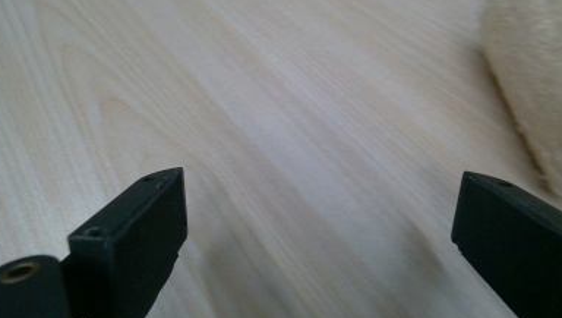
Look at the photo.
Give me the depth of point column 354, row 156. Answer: The depth is 126 mm.
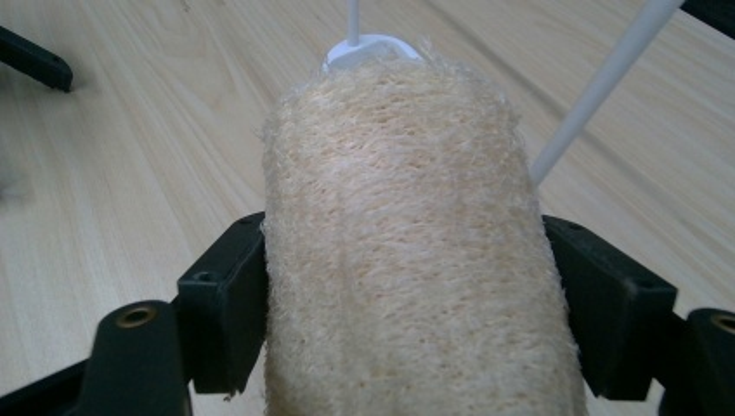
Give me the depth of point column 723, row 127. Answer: The depth is 254 mm.
